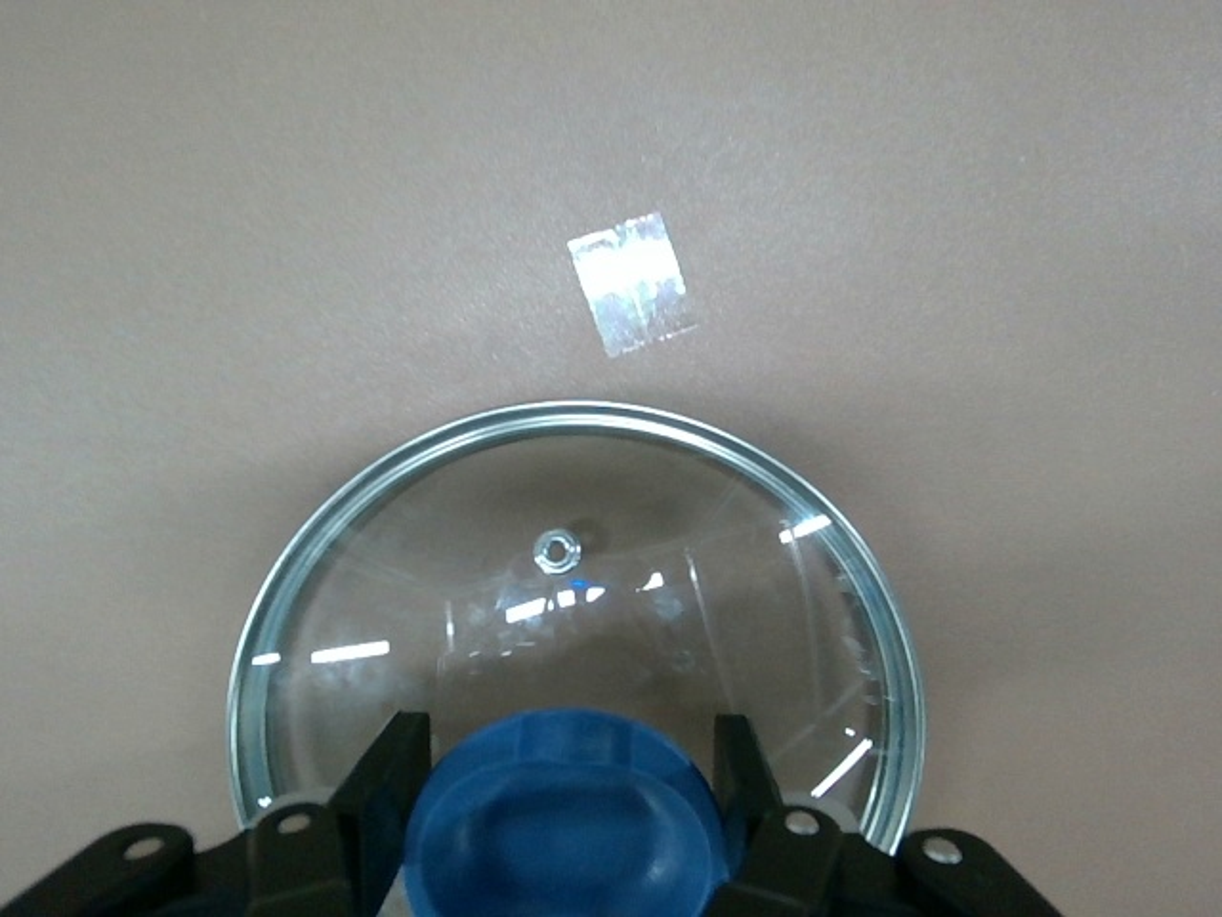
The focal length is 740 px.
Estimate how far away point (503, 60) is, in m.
0.167
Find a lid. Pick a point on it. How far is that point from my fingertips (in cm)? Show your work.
Where the fingertips would meet: at (570, 746), depth: about 16.4 cm
Lid: at (596, 554), depth: about 18.2 cm
Ahead = object depth - fingertip depth = 18.2 - 16.4 = 1.8 cm
Right of the fingertips: about 0.5 cm
Down from the fingertips: about -4.1 cm
Straight-line distance = sqrt(ahead^2 + right^2 + down^2) = sqrt(1.8^2 + 0.5^2 + (-4.1)^2) = 4.5 cm
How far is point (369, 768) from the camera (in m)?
0.131
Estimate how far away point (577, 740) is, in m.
0.138
